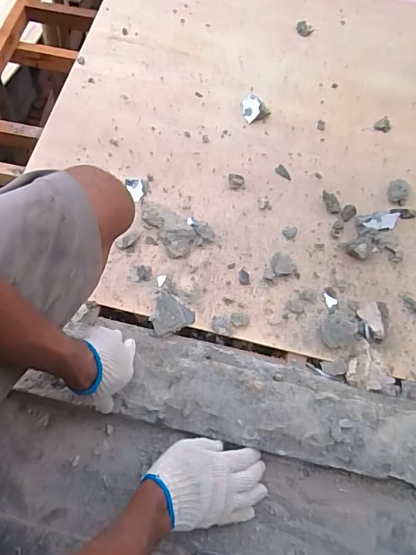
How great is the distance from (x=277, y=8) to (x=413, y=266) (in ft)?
2.65

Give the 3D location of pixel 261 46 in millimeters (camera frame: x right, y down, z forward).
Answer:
(141, -639, 1112)

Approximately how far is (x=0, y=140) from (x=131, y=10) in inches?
21.20

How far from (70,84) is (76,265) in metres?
0.80

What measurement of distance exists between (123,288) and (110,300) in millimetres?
38

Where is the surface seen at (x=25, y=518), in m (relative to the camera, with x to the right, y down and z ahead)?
(-0.256, 0.332, 0.565)

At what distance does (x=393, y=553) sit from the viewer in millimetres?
607

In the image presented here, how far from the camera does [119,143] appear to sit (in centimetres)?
95.9

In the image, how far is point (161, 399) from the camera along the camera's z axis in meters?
0.61

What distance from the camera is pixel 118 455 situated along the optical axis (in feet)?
2.01

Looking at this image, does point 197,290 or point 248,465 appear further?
point 197,290

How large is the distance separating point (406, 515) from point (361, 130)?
81.3 centimetres

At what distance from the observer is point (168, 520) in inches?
19.24

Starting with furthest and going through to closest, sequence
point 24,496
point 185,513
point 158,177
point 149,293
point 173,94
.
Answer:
1. point 173,94
2. point 158,177
3. point 149,293
4. point 24,496
5. point 185,513

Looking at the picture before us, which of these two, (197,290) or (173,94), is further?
(173,94)

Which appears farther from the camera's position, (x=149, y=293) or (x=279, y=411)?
(x=149, y=293)

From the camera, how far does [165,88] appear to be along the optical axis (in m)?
1.04

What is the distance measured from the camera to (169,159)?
96.0cm

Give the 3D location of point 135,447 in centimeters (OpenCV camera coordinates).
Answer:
(-11.2, 24.8, 61.8)

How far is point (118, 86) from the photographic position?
1023 mm

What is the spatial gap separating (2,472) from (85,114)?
2.553ft

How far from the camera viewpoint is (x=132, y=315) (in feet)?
2.70

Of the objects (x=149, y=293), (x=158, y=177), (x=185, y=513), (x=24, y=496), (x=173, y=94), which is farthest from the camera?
(x=173, y=94)
